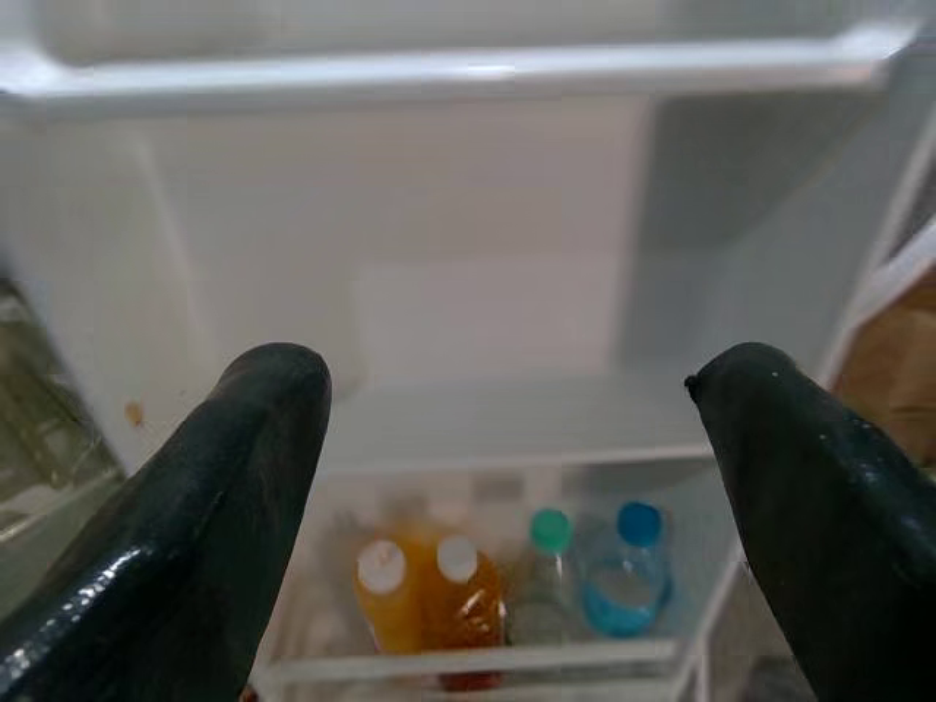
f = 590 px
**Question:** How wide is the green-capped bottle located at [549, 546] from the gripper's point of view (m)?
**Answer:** 0.044 m

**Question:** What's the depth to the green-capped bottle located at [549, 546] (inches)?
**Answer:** 16.9 in

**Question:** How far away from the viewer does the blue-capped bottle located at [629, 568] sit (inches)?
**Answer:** 16.7 in

